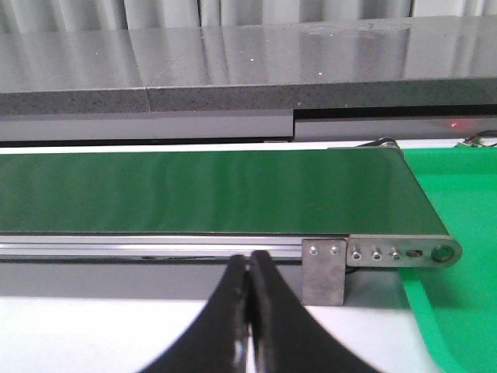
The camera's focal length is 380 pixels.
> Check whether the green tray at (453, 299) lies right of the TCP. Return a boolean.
true
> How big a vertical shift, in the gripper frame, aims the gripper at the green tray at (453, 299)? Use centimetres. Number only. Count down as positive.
13.2
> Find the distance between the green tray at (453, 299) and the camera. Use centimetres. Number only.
31.4
